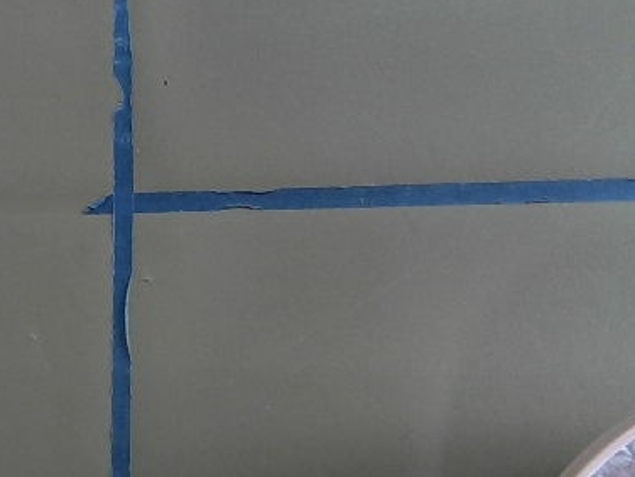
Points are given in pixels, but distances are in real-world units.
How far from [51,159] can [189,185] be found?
72mm

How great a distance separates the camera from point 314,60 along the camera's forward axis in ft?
1.218

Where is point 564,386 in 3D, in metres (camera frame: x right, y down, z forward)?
(0.108, 0.065, 0.353)

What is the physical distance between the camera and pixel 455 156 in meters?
0.363

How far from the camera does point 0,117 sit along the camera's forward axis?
382 millimetres

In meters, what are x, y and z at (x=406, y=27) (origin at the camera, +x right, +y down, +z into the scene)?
(0.040, -0.096, 0.368)

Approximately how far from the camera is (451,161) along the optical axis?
1.192 feet

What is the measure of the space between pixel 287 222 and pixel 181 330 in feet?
0.238

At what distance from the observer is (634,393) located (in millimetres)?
351

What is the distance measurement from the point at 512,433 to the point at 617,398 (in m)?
0.047

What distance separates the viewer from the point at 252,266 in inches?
14.48

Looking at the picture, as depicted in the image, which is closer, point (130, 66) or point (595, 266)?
point (595, 266)

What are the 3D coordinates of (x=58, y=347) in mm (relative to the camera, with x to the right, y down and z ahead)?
(-128, 54, 373)

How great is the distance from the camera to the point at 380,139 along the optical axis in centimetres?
36.6

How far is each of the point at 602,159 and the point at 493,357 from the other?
0.323 ft

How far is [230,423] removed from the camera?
1.196 feet

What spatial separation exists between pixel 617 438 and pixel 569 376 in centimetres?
9.8

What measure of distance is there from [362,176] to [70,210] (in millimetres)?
143

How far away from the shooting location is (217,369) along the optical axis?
0.367m
